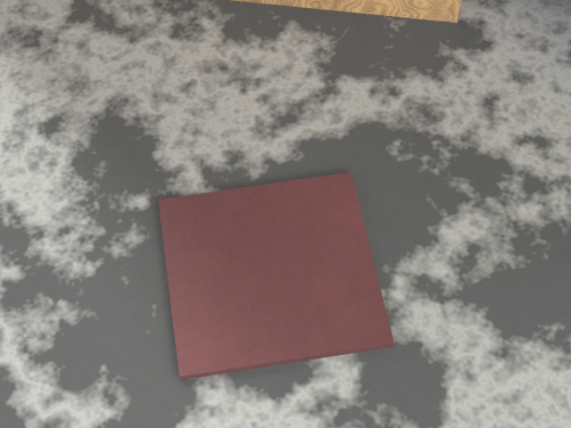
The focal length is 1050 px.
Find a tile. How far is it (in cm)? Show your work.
Pixel: (270, 275)
Edge pixels: (168, 289), (373, 260)
Span in pixels = √((373 − 168)² + (289 − 260)²) = 207 px
Physical span ≈ 7.5 cm
Depth = focal length × physical span ÷ span in pixels = 1050 × 7.5 ÷ 207 = 38.0 cm
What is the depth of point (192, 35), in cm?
45.2
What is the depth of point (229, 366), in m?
0.360
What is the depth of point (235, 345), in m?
0.365
